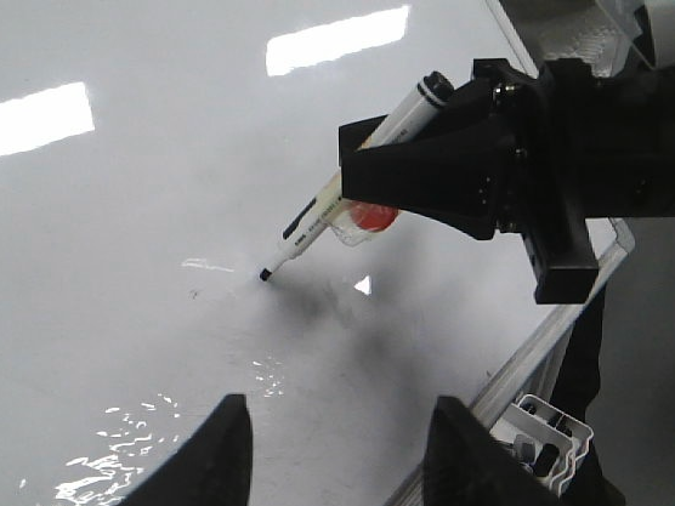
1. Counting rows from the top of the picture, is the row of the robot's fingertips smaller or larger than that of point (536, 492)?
smaller
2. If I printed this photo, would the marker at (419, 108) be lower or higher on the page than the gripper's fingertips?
higher
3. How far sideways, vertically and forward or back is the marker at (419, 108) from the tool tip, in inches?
right: 1.4 inches, up: 1.8 inches and forward: 6.4 inches
